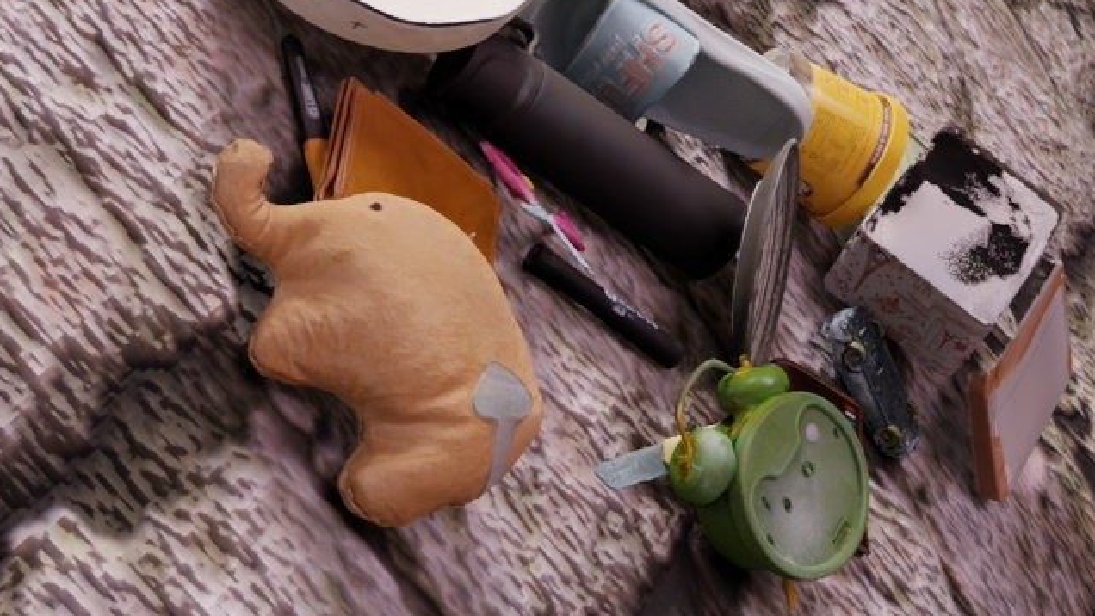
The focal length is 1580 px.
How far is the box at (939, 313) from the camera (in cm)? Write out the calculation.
Edges: (942, 130), (1003, 498)
Actual size across the view ~ 30.3 cm
Apparent size = sqrt((1003 - 942)**2 + (498 - 130)**2) = 373 px
Distance from the camera = focal length * actual size / apparent size = 1580 * 30.3 / 373 = 128.3 cm
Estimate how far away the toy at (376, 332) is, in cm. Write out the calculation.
Edges: (236, 139), (476, 499)
Actual size across the view ~ 23.2 cm
Apparent size = sqrt((476 - 236)**2 + (499 - 139)**2) = 433 px
Distance from the camera = focal length * actual size / apparent size = 1580 * 23.2 / 433 = 84.7 cm
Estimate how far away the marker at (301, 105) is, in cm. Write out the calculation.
Edges: (283, 36), (318, 185)
Actual size across the view ~ 9.1 cm
Apparent size = sqrt((318 - 283)**2 + (185 - 36)**2) = 153 px
Distance from the camera = focal length * actual size / apparent size = 1580 * 9.1 / 153 = 94.0 cm
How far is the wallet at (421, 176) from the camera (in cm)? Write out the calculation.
Edges: (329, 136), (499, 199)
Actual size across the view ~ 10.8 cm
Apparent size = sqrt((499 - 329)**2 + (199 - 136)**2) = 181 px
Distance from the camera = focal length * actual size / apparent size = 1580 * 10.8 / 181 = 94.3 cm
